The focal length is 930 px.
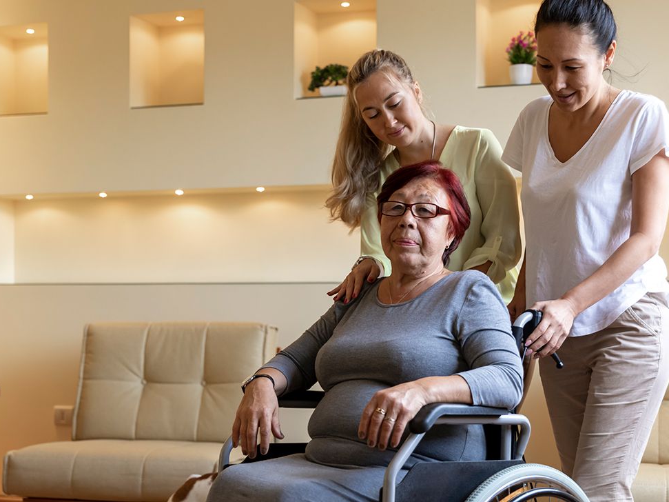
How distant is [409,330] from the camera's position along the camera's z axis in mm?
1880

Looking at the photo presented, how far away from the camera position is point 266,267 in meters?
5.21

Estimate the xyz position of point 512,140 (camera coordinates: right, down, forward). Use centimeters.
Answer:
(40, -25, 208)

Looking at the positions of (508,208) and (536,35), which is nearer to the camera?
(536,35)

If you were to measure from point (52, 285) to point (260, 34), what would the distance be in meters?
1.83

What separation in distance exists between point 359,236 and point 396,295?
3.09m

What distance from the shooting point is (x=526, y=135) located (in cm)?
202

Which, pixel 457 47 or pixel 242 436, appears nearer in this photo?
pixel 242 436

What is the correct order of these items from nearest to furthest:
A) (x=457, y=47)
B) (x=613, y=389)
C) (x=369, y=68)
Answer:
(x=613, y=389), (x=369, y=68), (x=457, y=47)

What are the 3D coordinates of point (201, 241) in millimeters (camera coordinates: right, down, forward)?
(-758, -57, 5336)

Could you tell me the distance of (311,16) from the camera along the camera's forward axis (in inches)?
200

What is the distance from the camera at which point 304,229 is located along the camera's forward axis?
16.8 feet

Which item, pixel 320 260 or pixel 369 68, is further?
pixel 320 260

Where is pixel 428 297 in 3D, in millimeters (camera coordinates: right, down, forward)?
(195, 97, 1941)

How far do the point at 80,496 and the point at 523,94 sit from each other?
2703mm

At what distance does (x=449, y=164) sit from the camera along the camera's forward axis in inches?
87.0

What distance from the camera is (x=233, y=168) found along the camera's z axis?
4.94 m

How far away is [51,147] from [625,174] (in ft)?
13.5

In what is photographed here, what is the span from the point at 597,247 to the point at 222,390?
285 cm

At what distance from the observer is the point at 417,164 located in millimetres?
2031

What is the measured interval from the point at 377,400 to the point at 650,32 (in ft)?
10.6

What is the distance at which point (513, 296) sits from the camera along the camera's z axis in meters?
2.11

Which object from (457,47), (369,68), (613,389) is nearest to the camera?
(613,389)
